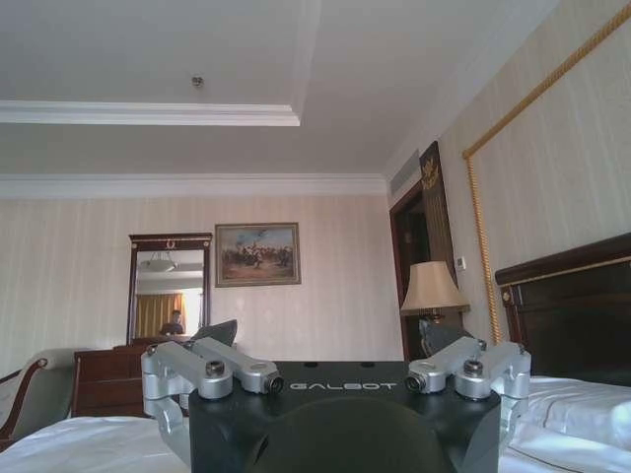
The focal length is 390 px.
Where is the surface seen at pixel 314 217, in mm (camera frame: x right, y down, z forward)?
(23, -217, 3795)

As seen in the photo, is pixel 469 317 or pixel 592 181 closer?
pixel 592 181

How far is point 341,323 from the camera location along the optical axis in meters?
3.576

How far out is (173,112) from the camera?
2.818 meters

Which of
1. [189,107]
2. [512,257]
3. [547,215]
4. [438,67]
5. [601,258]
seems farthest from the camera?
[189,107]

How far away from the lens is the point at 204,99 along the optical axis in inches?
108.74

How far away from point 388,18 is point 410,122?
3.642 ft

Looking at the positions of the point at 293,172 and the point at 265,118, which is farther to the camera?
the point at 293,172

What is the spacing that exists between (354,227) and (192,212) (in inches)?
61.36

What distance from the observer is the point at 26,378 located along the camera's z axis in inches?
99.15

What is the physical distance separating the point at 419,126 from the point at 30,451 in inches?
115.31

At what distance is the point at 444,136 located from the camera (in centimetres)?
272.1

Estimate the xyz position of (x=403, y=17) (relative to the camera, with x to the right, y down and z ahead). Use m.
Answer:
(0.480, -1.163, 2.008)

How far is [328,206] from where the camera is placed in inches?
151.14

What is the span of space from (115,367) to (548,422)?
2.759m

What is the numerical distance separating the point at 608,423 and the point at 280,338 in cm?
272.1

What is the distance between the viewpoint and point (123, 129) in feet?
9.380

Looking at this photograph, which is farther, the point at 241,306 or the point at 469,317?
the point at 241,306

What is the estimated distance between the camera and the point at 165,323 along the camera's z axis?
3360mm

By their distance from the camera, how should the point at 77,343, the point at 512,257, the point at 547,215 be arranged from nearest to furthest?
the point at 547,215 < the point at 512,257 < the point at 77,343

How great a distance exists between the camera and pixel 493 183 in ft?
7.062

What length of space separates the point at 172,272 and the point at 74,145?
4.221 ft

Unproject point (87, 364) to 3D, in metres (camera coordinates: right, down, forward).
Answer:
(-1.650, 0.917, 2.824)
